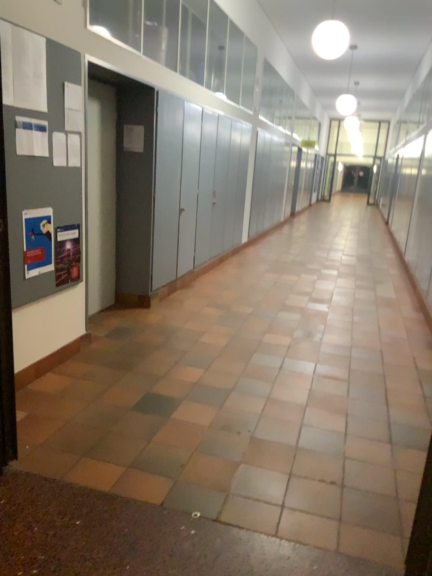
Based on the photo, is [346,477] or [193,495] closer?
[193,495]

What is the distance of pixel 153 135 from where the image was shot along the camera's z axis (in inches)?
180

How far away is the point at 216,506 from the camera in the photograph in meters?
2.10

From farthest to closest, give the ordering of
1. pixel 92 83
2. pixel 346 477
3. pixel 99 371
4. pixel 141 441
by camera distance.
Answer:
pixel 92 83 → pixel 99 371 → pixel 141 441 → pixel 346 477

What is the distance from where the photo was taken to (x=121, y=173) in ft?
15.5

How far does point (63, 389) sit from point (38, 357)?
316 mm

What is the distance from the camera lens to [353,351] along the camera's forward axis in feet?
13.4

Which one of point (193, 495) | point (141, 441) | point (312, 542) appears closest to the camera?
point (312, 542)

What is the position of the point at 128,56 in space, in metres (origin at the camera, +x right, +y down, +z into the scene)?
(-0.70, -1.82, 3.85)

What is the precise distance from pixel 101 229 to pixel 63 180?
1.42m

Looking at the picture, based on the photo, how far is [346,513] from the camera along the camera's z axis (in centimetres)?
211

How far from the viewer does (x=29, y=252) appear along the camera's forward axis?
2912 mm

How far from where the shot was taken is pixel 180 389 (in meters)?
3.19

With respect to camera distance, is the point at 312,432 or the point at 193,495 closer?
the point at 193,495

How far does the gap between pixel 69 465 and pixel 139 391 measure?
853mm

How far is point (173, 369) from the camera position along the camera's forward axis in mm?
3492

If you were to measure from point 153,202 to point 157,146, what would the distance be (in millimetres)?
542

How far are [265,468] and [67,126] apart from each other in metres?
2.47

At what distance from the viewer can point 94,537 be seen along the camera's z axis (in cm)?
189

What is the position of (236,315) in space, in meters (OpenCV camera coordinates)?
(0.21, 0.34, 4.80)

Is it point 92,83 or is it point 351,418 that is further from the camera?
point 92,83

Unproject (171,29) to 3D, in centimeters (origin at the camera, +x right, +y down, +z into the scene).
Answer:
(-44, -254, 480)

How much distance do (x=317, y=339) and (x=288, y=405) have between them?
131 cm
